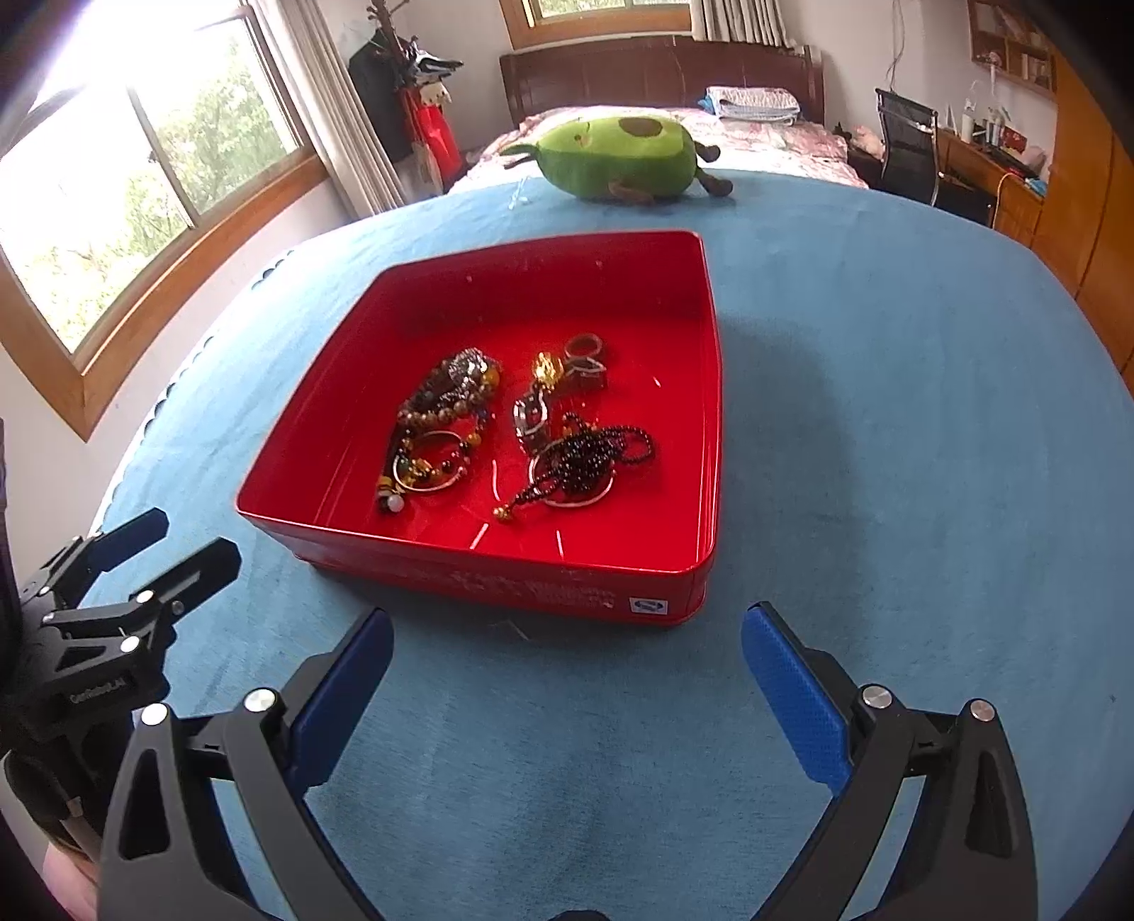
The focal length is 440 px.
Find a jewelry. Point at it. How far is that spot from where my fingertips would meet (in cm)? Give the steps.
Where the fingertips would meet: pixel (569, 604), depth ≈ 12.9 cm
Jewelry: pixel (576, 465), depth ≈ 22.6 cm
Forward = object depth - fingertip depth = 22.6 - 12.9 = 9.7 cm
Right of the fingertips ≈ 0.4 cm
Down from the fingertips ≈ -4.7 cm
Straight-line distance = sqrt(forward^2 + right^2 + down^2) = sqrt(9.7^2 + 0.4^2 + (-4.7)^2) = 10.8 cm
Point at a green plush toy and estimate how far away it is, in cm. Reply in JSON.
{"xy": [631, 158], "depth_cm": 36.1}
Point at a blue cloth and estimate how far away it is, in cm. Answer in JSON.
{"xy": [927, 494], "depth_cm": 18.8}
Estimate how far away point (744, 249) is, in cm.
32.9
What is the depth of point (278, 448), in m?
0.23
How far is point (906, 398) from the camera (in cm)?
22.0
